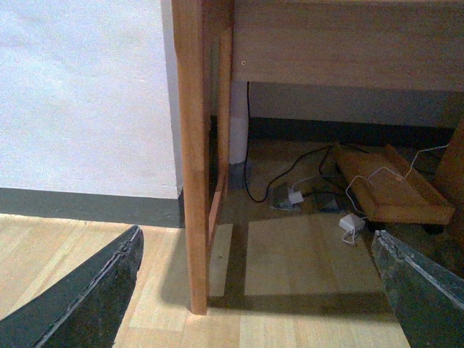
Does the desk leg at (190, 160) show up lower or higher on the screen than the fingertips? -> higher
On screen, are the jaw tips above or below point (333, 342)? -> above
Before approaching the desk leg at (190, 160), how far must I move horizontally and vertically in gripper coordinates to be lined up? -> 71mm left / 127mm down
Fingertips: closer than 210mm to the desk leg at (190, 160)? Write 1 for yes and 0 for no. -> 0
